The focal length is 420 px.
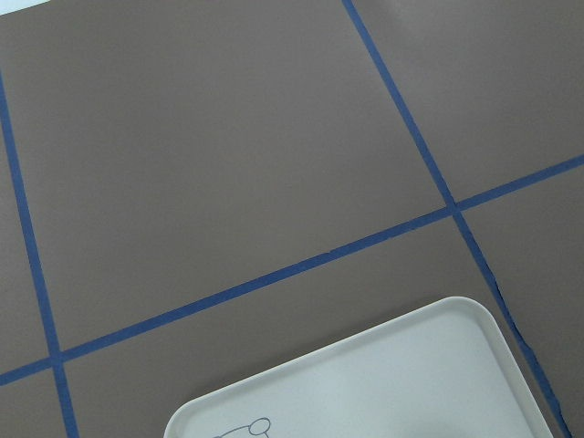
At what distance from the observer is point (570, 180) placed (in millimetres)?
427

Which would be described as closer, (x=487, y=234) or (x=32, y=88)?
(x=487, y=234)

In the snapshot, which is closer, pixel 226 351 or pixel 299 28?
pixel 226 351

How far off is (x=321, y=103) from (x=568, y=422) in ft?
1.23

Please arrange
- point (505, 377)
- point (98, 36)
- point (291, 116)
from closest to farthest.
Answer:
1. point (505, 377)
2. point (291, 116)
3. point (98, 36)

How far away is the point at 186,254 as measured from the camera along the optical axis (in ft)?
1.34

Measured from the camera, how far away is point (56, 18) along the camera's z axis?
1.597 ft

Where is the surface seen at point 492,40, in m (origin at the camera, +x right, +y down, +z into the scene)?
(0.224, -0.203, 0.474)

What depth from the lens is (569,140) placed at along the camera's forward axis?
0.44 meters

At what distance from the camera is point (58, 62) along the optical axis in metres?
0.47

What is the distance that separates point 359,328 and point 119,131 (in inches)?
12.44

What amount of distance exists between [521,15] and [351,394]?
0.45 m

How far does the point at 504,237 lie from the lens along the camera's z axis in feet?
1.35

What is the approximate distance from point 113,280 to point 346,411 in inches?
9.64

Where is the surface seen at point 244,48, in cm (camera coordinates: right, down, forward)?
(-5.4, -19.3, 47.3)

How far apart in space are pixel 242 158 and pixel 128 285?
6.55 inches

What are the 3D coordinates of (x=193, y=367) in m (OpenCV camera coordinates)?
(-0.088, 0.131, 0.381)

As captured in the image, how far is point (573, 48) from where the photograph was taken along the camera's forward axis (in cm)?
47.0

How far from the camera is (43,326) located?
391 millimetres

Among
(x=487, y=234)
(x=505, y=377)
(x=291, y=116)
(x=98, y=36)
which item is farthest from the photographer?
(x=98, y=36)

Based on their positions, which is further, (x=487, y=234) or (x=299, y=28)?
(x=299, y=28)

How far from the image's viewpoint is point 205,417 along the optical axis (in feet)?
1.21

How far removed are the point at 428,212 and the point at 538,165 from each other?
127 mm
